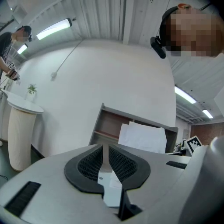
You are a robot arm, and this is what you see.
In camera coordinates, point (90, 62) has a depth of 84.5 centimetres.
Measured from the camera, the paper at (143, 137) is 31.0 centimetres away.
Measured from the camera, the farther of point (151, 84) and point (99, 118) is point (151, 84).
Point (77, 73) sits 80.0 centimetres from the camera.
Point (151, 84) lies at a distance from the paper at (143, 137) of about 81.7 centimetres.
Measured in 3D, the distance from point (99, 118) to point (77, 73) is 73.4 centimetres.
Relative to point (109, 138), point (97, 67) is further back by 17.2 centimetres.
